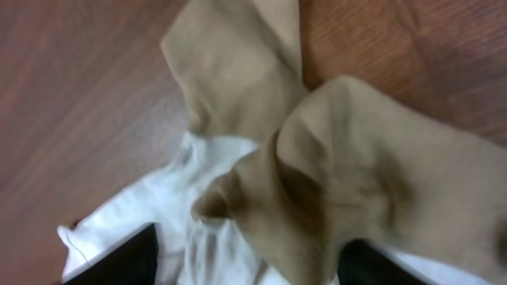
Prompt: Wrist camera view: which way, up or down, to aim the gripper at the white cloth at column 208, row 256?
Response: Direction: down.

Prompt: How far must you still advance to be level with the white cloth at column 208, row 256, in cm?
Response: 3.3 cm.

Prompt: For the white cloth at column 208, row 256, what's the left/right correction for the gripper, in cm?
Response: Just about 2.4 cm left.

